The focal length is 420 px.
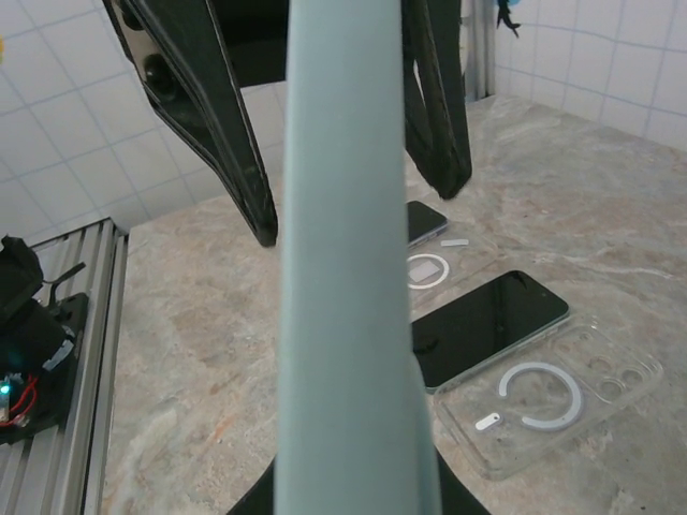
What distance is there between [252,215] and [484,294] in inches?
12.79

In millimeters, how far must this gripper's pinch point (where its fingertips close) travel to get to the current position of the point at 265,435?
268

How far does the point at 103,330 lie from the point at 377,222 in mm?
530

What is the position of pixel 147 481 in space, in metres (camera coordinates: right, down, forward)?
(-0.155, 0.173, 0.322)

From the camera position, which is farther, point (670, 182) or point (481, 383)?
point (670, 182)

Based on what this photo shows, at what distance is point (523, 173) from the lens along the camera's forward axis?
54.9 cm

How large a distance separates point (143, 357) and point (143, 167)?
38.1 cm

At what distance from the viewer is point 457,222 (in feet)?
1.62

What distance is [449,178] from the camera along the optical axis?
0.12 metres

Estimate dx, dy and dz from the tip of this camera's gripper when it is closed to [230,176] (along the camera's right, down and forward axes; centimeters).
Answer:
(-3.2, -5.5, 1.1)

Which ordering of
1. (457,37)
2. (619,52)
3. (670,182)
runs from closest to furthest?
(457,37), (670,182), (619,52)

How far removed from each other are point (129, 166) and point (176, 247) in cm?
19.6

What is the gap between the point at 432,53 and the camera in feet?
0.35

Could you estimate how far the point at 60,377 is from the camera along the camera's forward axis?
0.42 metres

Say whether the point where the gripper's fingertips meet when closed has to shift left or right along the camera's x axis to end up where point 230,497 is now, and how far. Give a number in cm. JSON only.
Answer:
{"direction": "left", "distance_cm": 8.6}

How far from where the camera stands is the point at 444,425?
30.6 cm

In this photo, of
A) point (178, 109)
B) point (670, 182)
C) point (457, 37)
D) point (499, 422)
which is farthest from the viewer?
point (670, 182)

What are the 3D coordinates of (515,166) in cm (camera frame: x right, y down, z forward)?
(22.8, -12.4, 56.7)

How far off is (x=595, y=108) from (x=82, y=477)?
76.8 cm

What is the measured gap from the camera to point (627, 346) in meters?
0.32

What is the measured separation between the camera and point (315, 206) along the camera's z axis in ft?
0.17

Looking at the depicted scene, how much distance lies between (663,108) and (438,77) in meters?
0.59

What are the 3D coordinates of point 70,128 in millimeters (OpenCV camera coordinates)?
(-413, -194, 619)

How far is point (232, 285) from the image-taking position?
0.49 m

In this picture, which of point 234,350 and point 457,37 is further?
point 234,350

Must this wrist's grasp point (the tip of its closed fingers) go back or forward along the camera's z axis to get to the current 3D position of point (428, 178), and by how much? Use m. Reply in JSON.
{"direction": "forward", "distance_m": 0.031}

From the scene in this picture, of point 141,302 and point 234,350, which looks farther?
point 141,302
